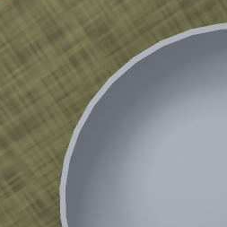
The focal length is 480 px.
**Question:** Could you estimate how far the bowl at (x=221, y=185) is from the camera?
A. 717 mm B. 459 mm C. 293 mm
**Answer:** C. 293 mm

**Question:** What's the distance between pixel (x=220, y=11) and the bowl at (x=221, y=185)?
A. 466 mm B. 103 mm C. 171 mm D. 282 mm
**Answer:** B. 103 mm

**Question:** Is pixel (x=24, y=20) nearer than 120 mm to the camera or not?
A. No B. Yes
**Answer:** A. No

